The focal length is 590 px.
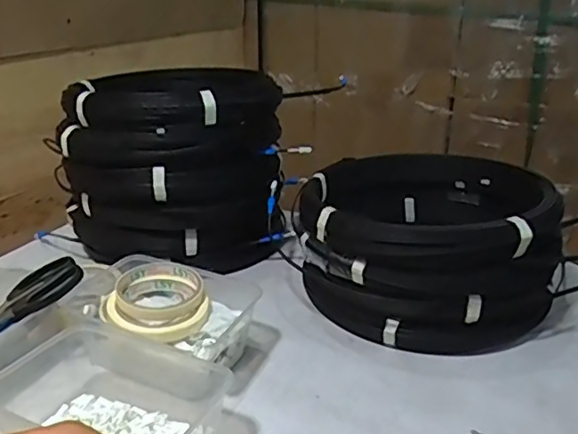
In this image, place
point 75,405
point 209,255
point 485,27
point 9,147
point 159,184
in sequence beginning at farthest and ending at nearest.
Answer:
point 485,27, point 9,147, point 209,255, point 159,184, point 75,405

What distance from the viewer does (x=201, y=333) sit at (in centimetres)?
55.6

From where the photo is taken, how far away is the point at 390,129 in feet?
4.587

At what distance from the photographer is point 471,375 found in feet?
1.874

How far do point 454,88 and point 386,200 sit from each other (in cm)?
60.1

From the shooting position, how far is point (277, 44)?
4.715 feet

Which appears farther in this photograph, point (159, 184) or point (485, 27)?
point (485, 27)

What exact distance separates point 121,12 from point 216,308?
1.144 meters

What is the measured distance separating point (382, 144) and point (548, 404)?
3.075 ft

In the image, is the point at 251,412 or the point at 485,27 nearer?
the point at 251,412

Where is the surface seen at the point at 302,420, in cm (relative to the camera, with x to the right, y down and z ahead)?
(1.2, 18.0, 52.0)

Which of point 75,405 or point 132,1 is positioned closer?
point 75,405

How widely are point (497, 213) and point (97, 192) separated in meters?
0.503

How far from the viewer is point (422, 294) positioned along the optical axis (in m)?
0.570

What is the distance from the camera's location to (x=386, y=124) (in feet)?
4.556

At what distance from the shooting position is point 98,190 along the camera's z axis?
69.5cm

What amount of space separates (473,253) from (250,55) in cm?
107.5

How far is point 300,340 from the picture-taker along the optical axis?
62.3cm

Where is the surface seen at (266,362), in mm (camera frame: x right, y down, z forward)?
(-23, 148, 598)

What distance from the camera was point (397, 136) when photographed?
4.591 feet

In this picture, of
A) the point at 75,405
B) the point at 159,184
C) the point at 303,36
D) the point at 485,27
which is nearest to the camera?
the point at 75,405

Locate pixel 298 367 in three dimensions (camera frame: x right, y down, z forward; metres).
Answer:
(0.009, 0.151, 0.587)

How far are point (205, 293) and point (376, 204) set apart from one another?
31.4cm
